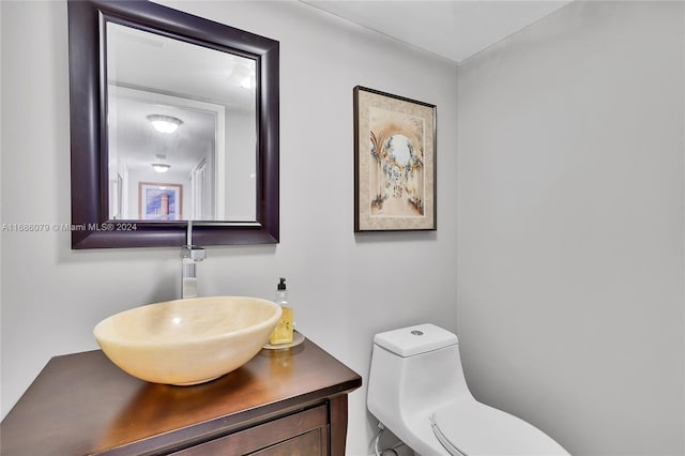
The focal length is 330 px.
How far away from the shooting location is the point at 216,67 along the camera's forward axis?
1.19 metres

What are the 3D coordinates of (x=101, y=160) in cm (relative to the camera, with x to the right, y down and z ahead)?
(-73, -21, 101)

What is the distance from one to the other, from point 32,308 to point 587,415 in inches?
77.4

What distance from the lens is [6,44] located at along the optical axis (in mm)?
909

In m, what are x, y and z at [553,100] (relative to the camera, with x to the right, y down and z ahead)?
(0.92, -0.56, 1.44)

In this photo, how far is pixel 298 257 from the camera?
1352 millimetres

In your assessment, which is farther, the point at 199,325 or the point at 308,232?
the point at 308,232

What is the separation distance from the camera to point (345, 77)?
58.2 inches

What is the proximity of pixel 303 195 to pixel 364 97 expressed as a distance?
0.55m

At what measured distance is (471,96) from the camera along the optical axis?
5.94 ft

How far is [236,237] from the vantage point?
3.95 ft

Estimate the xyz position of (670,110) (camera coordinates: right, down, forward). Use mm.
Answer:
(1106, -395, 1118)

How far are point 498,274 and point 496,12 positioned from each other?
3.95 ft

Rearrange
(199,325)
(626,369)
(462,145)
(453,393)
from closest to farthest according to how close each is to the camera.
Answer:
(199,325) → (626,369) → (453,393) → (462,145)

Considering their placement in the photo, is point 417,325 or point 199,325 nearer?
point 199,325

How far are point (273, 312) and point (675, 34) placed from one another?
62.6 inches

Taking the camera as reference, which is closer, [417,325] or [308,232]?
[308,232]

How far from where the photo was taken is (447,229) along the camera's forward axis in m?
1.86

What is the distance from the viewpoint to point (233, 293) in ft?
3.97

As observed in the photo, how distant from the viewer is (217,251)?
1188mm

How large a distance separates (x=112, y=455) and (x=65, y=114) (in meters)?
0.93

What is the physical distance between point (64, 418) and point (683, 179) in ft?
5.92

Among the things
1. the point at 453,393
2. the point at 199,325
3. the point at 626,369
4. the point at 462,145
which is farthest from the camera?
the point at 462,145
